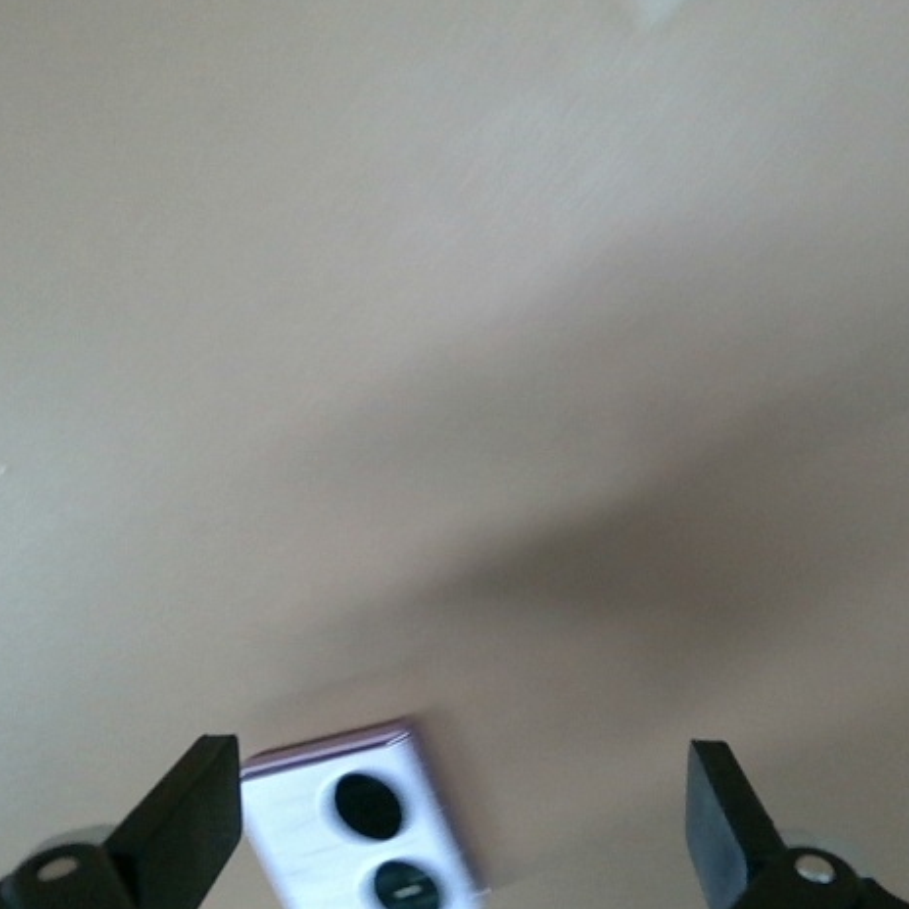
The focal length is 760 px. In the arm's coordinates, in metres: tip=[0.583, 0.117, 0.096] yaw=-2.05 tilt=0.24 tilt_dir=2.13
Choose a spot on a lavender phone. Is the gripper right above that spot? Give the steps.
Lavender phone: at (365, 827)
Going straight down, the gripper lands at: (521, 558)
Offset right in the image ~ -0.058 m
Offset up in the image ~ -0.103 m
Image right, in the arm's axes = (cos(yaw), sin(yaw)) = (cos(-2.05), sin(-2.05)) = (-0.461, -0.887)
Image up, in the arm's axes = (-sin(yaw), cos(yaw)) = (0.887, -0.461)
Move = offset right * image right + offset up * image up = -0.058 * (-0.461, -0.887) + (-0.103) * (0.887, -0.461) = (-0.065, 0.099) m
Goal = tip + move = (0.583, 0.117) + (-0.065, 0.099) = (0.518, 0.216) m
Length of the move = sqrt((-0.065)**2 + 0.099**2) = 0.118 m
Lined up (within 0.02 m)? 0.118 >= 0.02, so no
